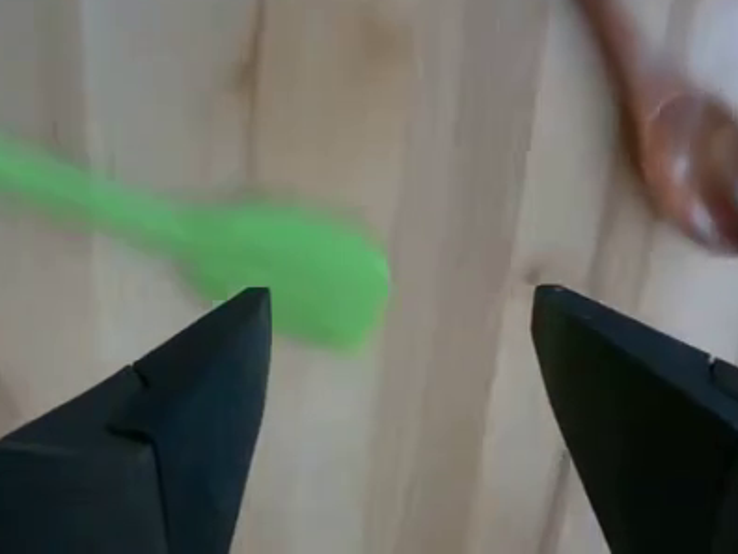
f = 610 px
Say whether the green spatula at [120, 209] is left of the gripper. yes
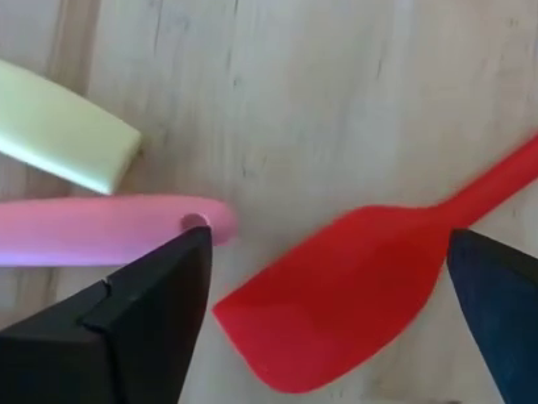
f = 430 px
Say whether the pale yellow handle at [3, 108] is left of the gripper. yes
